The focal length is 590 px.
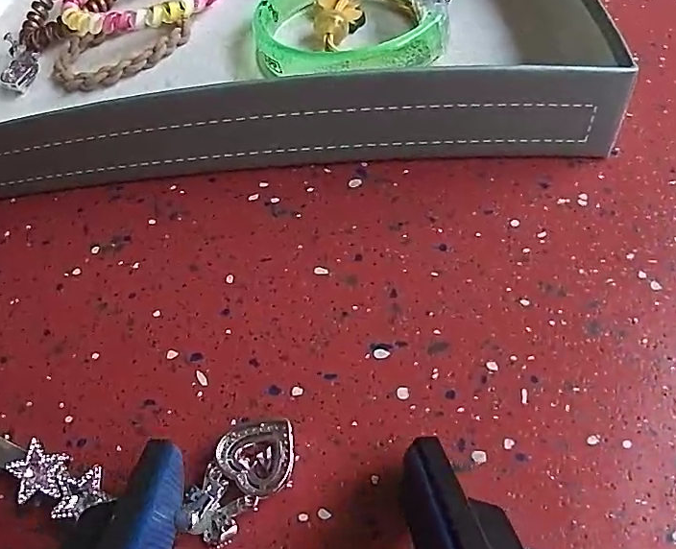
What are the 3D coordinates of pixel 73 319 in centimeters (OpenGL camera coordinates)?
(-7.6, -1.2, -15.7)

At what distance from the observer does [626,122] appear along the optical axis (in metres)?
0.19

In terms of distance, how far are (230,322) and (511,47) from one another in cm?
15.2

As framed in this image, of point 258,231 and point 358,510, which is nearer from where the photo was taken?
point 358,510

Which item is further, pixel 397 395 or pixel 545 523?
pixel 397 395

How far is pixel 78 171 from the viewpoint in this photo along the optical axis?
0.18 metres

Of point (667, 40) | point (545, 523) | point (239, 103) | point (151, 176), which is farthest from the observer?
point (667, 40)

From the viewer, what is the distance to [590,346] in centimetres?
14.2

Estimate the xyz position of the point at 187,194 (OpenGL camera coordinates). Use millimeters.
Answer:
(-47, 26, -182)

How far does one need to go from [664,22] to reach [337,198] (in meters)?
0.19

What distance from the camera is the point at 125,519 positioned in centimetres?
8.5

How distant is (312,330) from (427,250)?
39mm

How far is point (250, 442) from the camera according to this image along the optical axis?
0.425ft

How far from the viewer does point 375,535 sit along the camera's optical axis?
0.394ft

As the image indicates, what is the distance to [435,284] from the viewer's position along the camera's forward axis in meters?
0.16

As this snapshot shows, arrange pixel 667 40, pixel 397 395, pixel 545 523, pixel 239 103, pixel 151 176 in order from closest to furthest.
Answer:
pixel 545 523 < pixel 397 395 < pixel 239 103 < pixel 151 176 < pixel 667 40

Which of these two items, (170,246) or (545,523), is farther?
(170,246)

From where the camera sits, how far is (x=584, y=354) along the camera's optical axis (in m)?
0.14

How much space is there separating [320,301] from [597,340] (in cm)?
7.4

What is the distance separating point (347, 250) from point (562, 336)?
6.3cm

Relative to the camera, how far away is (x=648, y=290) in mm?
151

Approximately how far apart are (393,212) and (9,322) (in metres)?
0.12

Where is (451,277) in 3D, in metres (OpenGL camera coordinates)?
(0.031, -0.001, -0.157)
